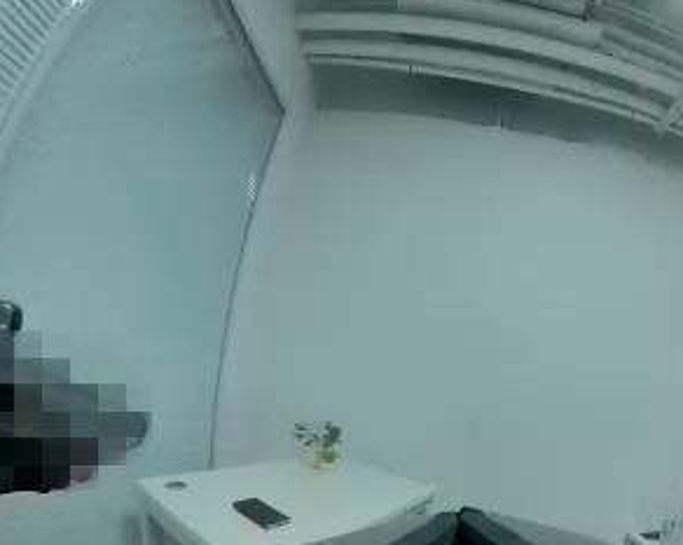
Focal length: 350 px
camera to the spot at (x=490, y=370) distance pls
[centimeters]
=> 156.3 cm
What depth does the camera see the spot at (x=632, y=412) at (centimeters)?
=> 129.0 cm
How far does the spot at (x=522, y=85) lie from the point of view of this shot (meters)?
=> 1.709 m
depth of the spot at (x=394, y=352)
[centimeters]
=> 171.5 cm
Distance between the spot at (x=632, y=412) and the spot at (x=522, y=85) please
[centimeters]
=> 191.3 cm
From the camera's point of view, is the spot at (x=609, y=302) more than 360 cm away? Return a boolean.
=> false
